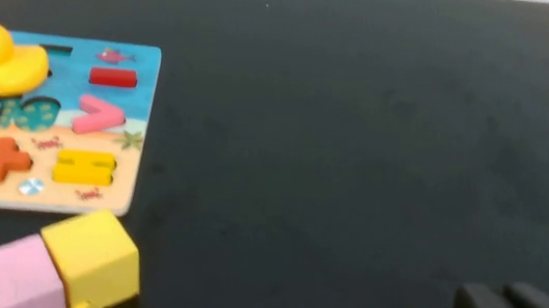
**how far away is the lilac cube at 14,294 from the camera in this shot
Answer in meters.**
0.264 m.

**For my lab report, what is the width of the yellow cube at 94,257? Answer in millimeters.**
36 mm.

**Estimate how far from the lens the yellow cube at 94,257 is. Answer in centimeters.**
28.2 cm.

